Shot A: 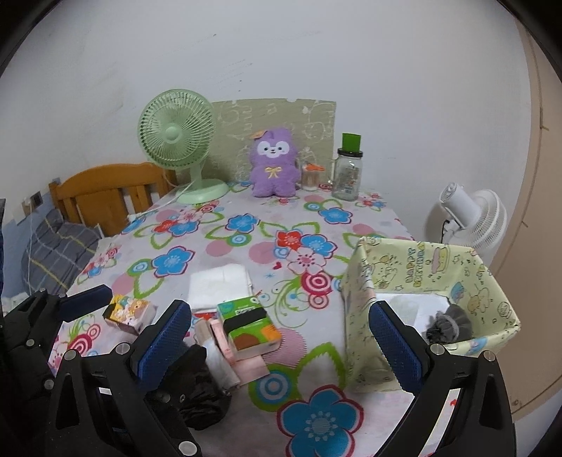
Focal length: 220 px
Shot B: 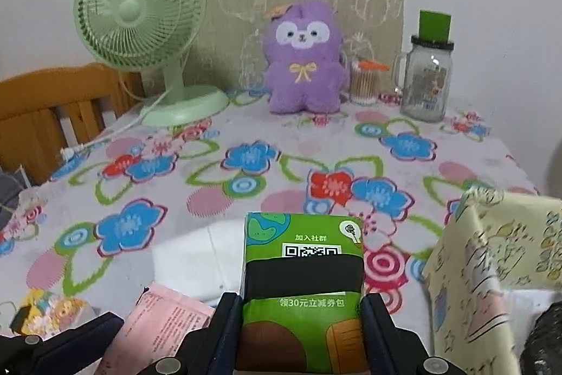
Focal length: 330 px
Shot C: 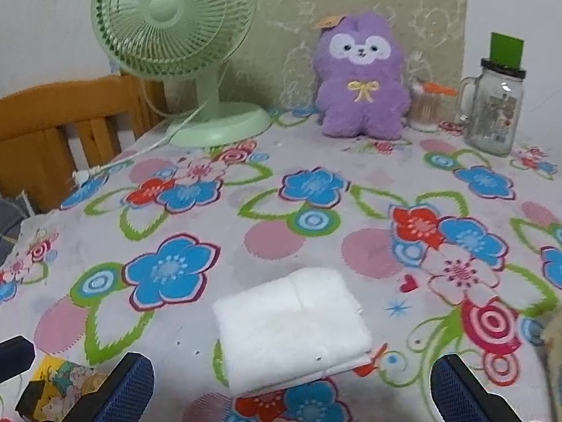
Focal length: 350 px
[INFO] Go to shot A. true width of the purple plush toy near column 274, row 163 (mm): 128
